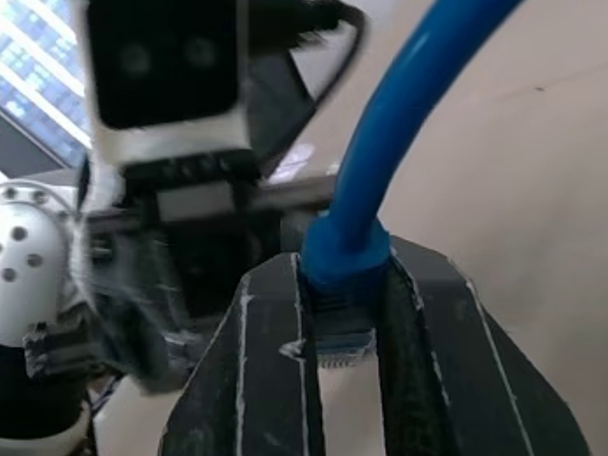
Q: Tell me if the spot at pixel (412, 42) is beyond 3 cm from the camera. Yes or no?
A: Yes.
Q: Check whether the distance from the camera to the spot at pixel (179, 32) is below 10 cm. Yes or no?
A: No.
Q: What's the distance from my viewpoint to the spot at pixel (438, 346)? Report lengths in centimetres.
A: About 7.0 cm.
